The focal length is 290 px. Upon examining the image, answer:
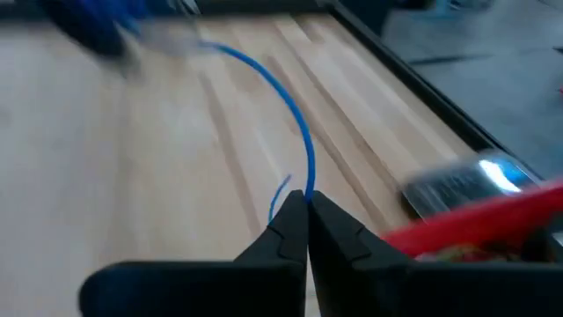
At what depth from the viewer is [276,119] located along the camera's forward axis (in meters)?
0.365

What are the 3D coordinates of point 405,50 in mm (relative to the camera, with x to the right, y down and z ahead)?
(1011, -851, 2277)

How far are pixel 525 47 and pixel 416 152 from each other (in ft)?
10.598

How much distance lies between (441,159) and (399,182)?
0.079 metres

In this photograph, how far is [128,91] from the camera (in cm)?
36.2

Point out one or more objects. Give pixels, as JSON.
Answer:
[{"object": "blue cord", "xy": [310, 170]}]

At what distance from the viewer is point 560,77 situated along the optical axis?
229.8 centimetres

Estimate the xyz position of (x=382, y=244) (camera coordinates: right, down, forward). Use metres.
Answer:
(0.023, 0.020, 0.065)

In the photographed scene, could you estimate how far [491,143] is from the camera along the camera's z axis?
362 millimetres

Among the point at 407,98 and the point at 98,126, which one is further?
the point at 407,98

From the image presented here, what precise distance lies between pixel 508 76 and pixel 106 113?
2.796m

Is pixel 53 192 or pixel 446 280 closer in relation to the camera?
pixel 446 280

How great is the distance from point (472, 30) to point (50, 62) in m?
3.379

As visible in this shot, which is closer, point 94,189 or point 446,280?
point 446,280

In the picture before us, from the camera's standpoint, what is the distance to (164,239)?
0.244 m

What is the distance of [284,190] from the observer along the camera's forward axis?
0.968 ft

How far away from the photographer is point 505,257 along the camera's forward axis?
234 mm

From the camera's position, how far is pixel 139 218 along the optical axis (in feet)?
0.833
